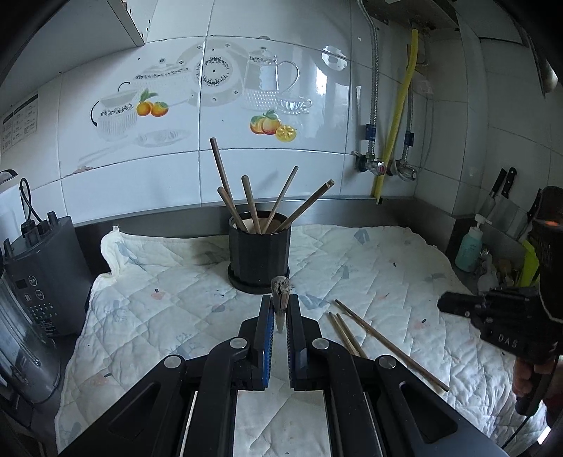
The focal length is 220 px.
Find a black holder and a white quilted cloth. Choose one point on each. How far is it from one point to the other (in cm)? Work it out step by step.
Black holder: at (259, 257), depth ~ 33.6 cm
White quilted cloth: at (167, 297), depth ~ 32.3 cm
Gap across the image ~ 17.4 cm
Depth gap = 33.6 - 32.3 = 1.3 cm
Distance = sqrt(gap across the image**2 + depth gap**2) = sqrt(17.4**2 + 1.3**2) = 17.4 cm
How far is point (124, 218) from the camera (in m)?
0.341
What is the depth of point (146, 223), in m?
0.364
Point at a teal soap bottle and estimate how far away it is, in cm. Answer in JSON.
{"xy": [468, 243], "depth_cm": 43.5}
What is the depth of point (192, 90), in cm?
30.3
